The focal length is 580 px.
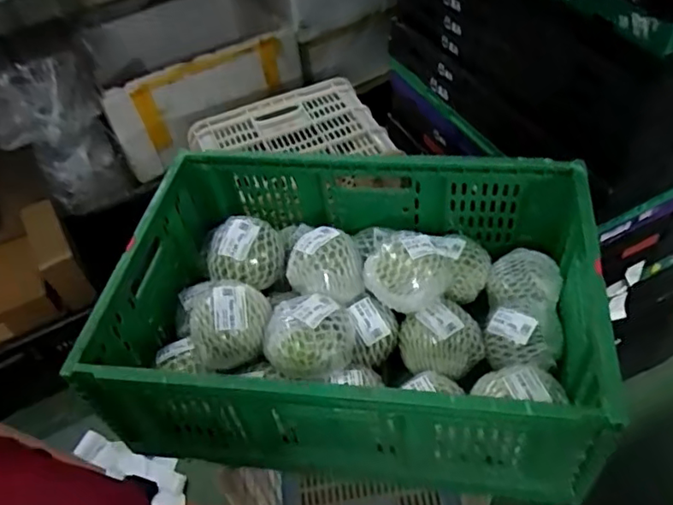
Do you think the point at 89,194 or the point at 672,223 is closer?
the point at 672,223

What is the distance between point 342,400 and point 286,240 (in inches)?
13.82

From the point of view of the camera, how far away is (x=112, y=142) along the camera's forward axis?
1.593m

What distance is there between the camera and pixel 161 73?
1.549 meters

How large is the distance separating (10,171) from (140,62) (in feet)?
1.680

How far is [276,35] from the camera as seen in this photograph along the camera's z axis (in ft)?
5.499

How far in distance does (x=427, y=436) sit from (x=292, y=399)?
17.6 cm

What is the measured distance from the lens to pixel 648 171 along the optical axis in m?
0.816

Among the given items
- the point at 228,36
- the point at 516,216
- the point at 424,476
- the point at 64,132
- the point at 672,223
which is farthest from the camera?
the point at 228,36

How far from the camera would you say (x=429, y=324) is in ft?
2.543

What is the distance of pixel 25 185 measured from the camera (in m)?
1.582

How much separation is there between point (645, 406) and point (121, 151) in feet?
5.004

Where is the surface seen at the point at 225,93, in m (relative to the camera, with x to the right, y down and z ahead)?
(-0.312, -0.446, 1.658)

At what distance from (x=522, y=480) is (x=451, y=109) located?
651 millimetres

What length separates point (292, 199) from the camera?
3.143ft

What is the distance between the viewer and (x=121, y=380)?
63.6cm

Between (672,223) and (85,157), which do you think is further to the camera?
(85,157)

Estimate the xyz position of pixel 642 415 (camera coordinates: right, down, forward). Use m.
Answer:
(0.777, 0.413, 1.446)

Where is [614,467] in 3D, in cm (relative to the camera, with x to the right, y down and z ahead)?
(74.8, 57.9, 153.4)

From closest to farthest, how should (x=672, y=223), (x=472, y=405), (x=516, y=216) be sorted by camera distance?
(x=472, y=405) < (x=516, y=216) < (x=672, y=223)

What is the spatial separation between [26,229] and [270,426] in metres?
1.188

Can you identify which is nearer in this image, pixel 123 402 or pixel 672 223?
pixel 123 402

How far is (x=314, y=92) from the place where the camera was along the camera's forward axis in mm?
1356
